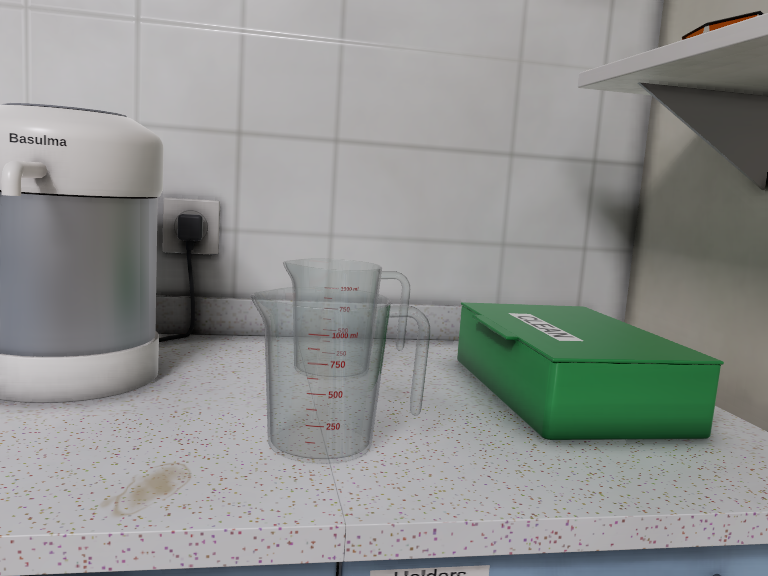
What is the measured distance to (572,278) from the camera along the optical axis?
1.181m

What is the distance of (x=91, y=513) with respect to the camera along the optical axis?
497mm

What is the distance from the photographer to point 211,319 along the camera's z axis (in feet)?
3.491

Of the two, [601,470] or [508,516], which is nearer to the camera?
[508,516]

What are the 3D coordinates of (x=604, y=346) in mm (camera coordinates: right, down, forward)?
(250, 66, 764)

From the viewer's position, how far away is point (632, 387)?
0.714m

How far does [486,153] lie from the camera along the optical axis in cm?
111.6

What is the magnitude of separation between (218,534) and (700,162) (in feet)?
2.899

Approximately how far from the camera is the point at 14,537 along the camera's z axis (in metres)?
0.461

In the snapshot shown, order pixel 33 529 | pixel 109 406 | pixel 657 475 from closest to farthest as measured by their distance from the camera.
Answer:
pixel 33 529
pixel 657 475
pixel 109 406

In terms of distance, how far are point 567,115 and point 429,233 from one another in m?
0.306

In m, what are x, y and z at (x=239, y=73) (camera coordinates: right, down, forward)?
(-0.220, -0.326, 1.024)

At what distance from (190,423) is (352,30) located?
0.662 meters

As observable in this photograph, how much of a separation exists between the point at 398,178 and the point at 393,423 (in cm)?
49.0

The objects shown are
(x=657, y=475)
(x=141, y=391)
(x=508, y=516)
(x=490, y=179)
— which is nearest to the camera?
(x=508, y=516)

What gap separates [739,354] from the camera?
3.037ft

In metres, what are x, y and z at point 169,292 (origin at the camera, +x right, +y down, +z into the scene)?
(-0.336, 0.007, 1.057)

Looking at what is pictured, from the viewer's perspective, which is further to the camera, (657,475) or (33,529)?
(657,475)

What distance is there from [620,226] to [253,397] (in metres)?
0.732

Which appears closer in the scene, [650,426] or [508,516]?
[508,516]

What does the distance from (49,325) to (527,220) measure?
0.756 metres

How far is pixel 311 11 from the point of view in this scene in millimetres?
1029

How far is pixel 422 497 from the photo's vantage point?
1.833 feet
